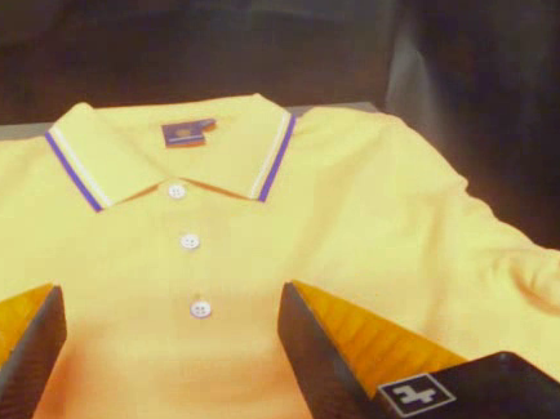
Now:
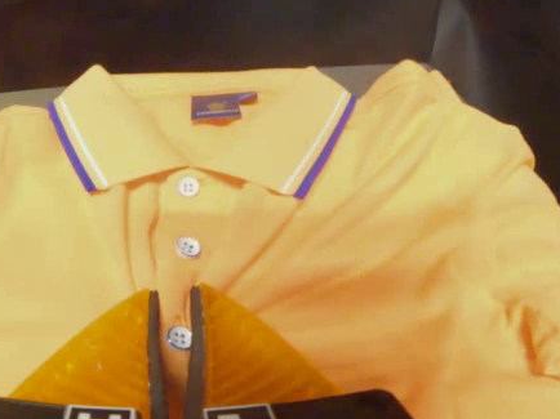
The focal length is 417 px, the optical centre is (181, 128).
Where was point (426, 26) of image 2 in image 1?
[381, 69]
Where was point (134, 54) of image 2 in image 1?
[109, 96]
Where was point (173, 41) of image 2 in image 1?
[144, 85]
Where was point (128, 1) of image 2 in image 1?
[103, 47]
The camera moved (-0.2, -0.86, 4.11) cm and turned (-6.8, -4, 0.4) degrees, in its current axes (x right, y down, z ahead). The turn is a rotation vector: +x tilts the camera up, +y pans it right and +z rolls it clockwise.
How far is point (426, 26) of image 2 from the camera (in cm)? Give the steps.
Match in image 1: (381, 69)
Lens distortion: too large to triangulate
Depth by eye: about 54.8 cm
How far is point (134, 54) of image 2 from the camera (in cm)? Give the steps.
Match in image 1: (109, 96)
Lens distortion: too large to triangulate
Depth by eye: about 62.7 cm
